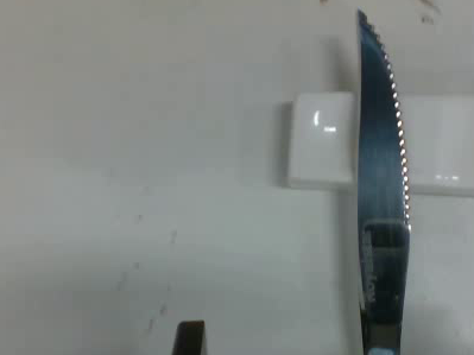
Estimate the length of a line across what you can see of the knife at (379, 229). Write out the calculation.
Actual size ≈ 1.7 cm
Edge pixels: (357, 230), (410, 228)
Size in the image = √((410 − 357)² + (230 − 228)²) = 53 px
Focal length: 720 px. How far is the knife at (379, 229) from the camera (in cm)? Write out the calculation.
Distance = focal length × actual size / size in the image = 720 × 1.7 / 53 = 23.1 cm
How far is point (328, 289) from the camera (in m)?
0.253
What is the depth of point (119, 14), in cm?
27.6
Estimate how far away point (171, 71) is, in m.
0.270
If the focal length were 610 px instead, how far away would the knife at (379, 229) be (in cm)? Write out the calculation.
Distance = focal length × actual size / size in the image = 610 × 1.7 / 53 = 19.6 cm
